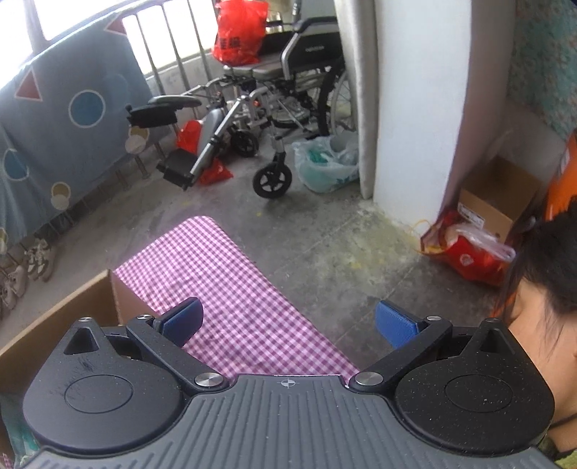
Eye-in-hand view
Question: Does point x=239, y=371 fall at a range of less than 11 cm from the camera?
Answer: no

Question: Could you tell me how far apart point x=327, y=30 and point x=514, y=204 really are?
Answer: 82.7 cm

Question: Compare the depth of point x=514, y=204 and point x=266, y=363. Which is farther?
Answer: point x=514, y=204

